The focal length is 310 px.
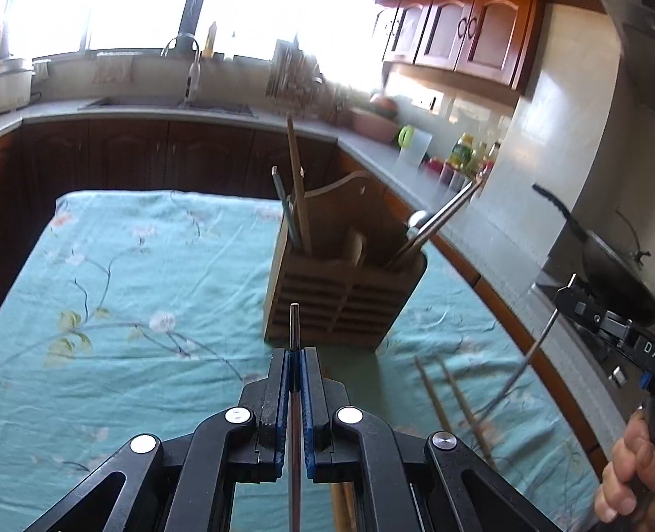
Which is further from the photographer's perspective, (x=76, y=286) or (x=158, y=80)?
(x=158, y=80)

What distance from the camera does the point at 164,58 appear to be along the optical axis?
1188 mm

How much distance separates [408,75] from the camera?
5.314 ft

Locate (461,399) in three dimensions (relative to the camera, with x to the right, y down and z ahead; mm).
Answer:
(175, 166, 339)

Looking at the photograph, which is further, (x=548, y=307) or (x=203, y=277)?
(x=548, y=307)

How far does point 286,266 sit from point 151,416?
0.183 m

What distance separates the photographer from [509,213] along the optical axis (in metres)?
0.855

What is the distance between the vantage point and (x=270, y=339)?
1.072 ft

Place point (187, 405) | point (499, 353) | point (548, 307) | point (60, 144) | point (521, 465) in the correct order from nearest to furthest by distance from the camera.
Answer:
point (187, 405) < point (521, 465) < point (499, 353) < point (548, 307) < point (60, 144)

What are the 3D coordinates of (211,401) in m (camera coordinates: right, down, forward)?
(-0.103, 0.123, 0.246)

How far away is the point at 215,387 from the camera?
0.849 ft

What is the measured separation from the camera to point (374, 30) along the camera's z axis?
1.428 m

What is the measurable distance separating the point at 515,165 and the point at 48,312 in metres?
1.159

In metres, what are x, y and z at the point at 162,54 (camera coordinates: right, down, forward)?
(-0.815, -1.124, 1.150)

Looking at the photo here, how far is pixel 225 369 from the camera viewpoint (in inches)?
10.97

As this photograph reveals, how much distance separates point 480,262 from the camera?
0.613m

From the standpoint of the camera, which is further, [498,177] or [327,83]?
[327,83]

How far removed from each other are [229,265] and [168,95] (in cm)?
146.3

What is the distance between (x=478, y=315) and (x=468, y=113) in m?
1.172

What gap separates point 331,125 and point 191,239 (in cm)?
136.4

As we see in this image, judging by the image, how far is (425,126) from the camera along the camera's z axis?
1530 mm

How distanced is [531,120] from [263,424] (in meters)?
1.088

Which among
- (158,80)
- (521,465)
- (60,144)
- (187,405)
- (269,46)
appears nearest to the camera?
(187,405)
